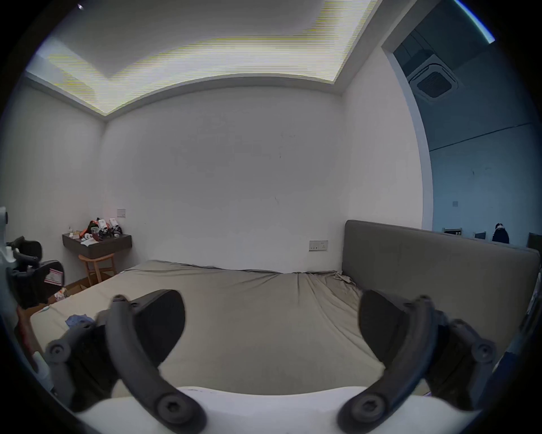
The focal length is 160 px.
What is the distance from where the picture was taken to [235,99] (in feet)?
4.273

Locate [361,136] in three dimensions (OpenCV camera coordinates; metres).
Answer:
(0.768, -0.683, 1.105)

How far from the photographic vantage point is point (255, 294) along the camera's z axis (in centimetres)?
99.8

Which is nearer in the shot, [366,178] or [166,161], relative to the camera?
[366,178]

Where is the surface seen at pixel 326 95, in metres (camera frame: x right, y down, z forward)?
(0.596, -1.309, 1.326)

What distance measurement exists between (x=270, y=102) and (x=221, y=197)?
3.430 feet

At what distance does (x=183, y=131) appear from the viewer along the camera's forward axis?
4.294 feet

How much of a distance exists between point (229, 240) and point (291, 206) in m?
0.630

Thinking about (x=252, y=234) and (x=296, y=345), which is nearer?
(x=296, y=345)

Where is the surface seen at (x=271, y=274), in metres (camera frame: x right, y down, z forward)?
(0.003, 0.500, 1.344)

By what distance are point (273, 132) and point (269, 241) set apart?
3.273ft

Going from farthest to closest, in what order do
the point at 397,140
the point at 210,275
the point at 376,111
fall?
the point at 210,275
the point at 376,111
the point at 397,140

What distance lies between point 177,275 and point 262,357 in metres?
0.991

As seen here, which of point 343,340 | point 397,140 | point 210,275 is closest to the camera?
point 343,340

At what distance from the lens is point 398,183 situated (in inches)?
29.67

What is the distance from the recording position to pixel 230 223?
1.383 meters

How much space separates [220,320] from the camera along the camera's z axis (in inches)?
27.19

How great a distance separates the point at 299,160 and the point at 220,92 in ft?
3.645

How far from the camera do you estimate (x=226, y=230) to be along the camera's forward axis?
138.6 cm

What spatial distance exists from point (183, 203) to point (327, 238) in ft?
4.521

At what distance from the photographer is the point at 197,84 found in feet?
3.820

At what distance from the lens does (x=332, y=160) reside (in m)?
1.366
